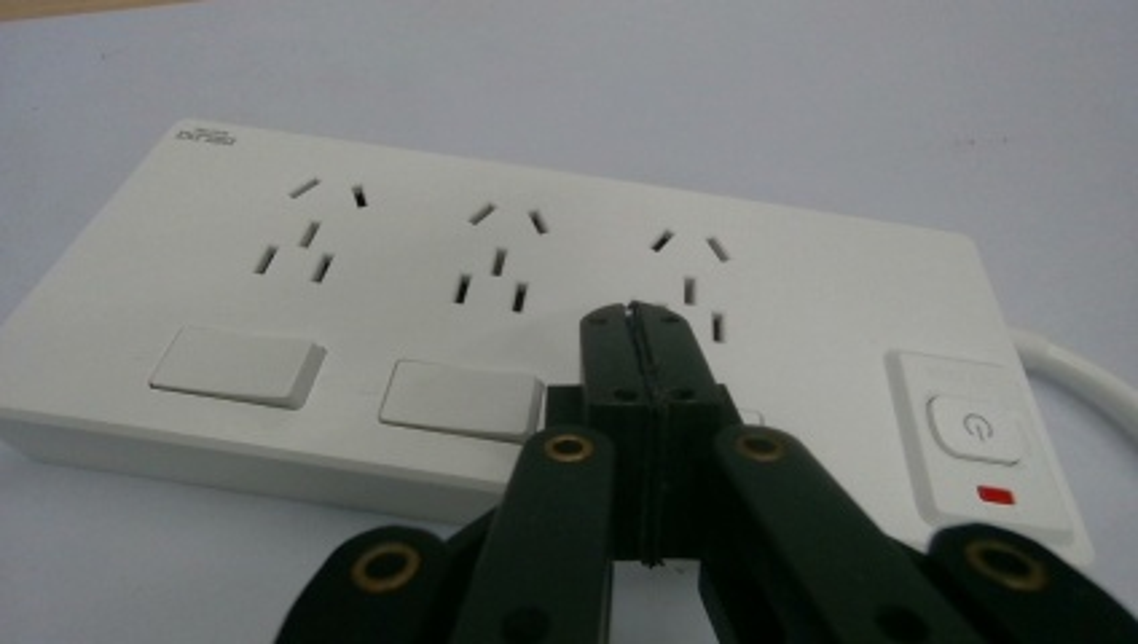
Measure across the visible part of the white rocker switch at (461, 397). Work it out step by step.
Physical size ≈ 1.3 cm
Endpoints: (457, 433), (465, 369)
Apparent size = √((465 - 457)² + (433 - 369)²) = 64 px
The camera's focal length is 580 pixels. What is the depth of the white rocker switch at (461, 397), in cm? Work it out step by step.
Depth = focal length · physical size / apparent size = 580 · 1.3 / 64 = 11.8 cm
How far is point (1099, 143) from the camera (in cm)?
22.4
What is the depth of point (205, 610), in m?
0.112
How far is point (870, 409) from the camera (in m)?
0.120
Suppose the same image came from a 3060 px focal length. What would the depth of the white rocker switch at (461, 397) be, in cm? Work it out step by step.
Depth = focal length · physical size / apparent size = 3060 · 1.3 / 64 = 62.2 cm
